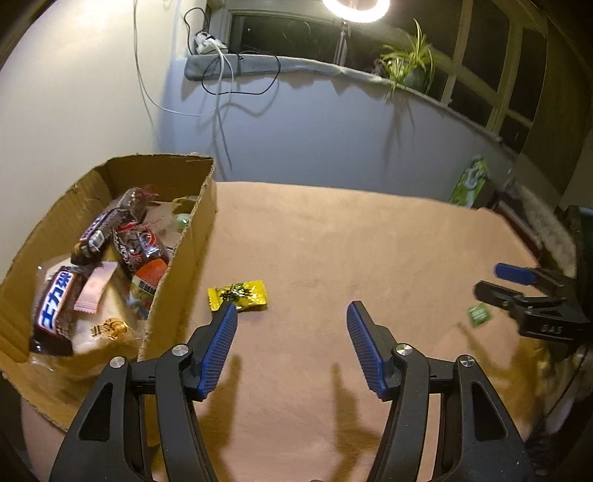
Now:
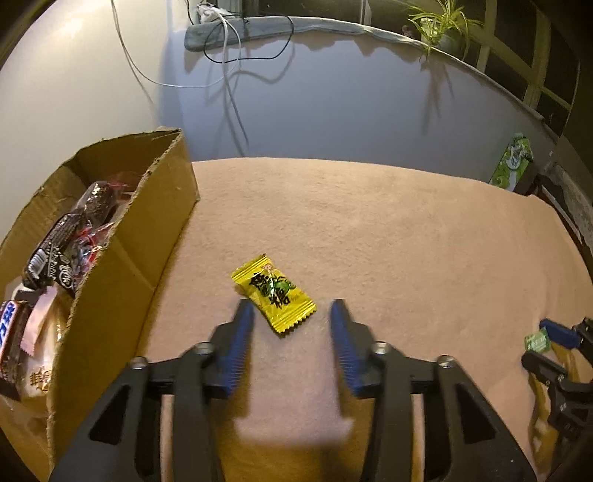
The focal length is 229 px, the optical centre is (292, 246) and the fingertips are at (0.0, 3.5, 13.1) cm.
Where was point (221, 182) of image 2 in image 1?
[233, 198]
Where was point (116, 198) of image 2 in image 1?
[146, 204]
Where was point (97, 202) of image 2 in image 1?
[135, 204]
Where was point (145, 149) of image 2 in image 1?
[179, 168]
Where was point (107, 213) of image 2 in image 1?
[141, 214]
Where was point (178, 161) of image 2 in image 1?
[212, 181]
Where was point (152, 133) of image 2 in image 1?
[187, 156]
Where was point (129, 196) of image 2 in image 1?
[157, 204]
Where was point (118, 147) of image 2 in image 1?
[151, 162]
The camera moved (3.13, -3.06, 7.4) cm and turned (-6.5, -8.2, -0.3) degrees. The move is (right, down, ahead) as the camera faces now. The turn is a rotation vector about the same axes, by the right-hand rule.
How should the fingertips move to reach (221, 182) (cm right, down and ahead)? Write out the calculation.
In image 1: (233, 198)
Lens distortion: small
With the camera's turn undone = (233, 198) rotated by (6.5, 8.2, 0.3) degrees = (266, 171)
Shift in x = 266 - 221 = 45 px
Pixels from centre = 266 - 292 = -26 px
Depth = (focal length * move right - pixels from centre * move ahead) / shift = (229 * 3.13 - (-26) * 7.4) / 45 = (716.77 - (-192.4)) / 45 = 909.17 / 45 = 20.2 cm
Right of the camera ≈ -6.6 cm
Down from the camera ≈ -6.0 cm
From the fingertips = (right, down, depth) - fingertips = (-6.6, -6.0, 20.2) - (0.0, 3.5, 13.1) = (-6.6, -9.5, 7.1) cm
Between the fingers? no
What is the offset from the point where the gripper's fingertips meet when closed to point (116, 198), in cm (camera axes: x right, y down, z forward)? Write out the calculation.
In image 1: (146, 204)
Lens distortion: too large to triangulate
Depth ≈ 16.4 cm
Right of the camera ≈ -16.5 cm
Down from the camera ≈ -4.5 cm
From the fingertips = (right, down, depth) - fingertips = (-16.5, -4.5, 16.4) - (0.0, 3.5, 13.1) = (-16.5, -8.0, 3.3) cm
Between the fingers? no
